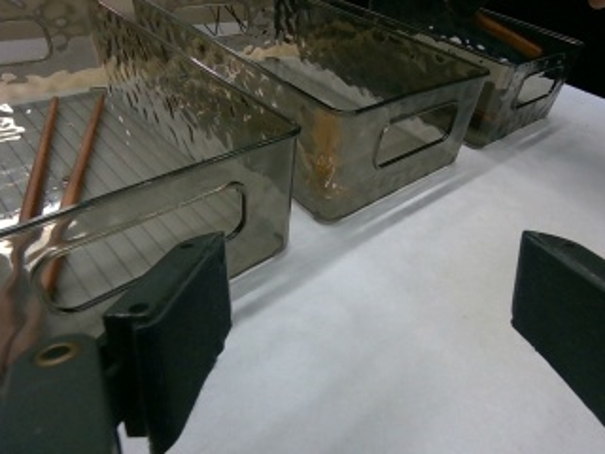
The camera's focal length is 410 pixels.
For this image, determine the depth of the surface at x=10, y=254.
Answer:
The distance from the camera to the surface at x=10, y=254 is 133 mm.
Which sits in front relative to the camera, the surface at x=466, y=396 or the white tabletop @ x=413, y=313?
Answer:
Comparing how far the surface at x=466, y=396 and the white tabletop @ x=413, y=313 are from the camera, the nearer is the surface at x=466, y=396.
Find the depth of the surface at x=6, y=218.
Answer:
The surface at x=6, y=218 sits 242 mm from the camera.
How far back from the lens is the surface at x=435, y=80?
Answer:
The estimated depth of the surface at x=435, y=80 from the camera is 319 mm.
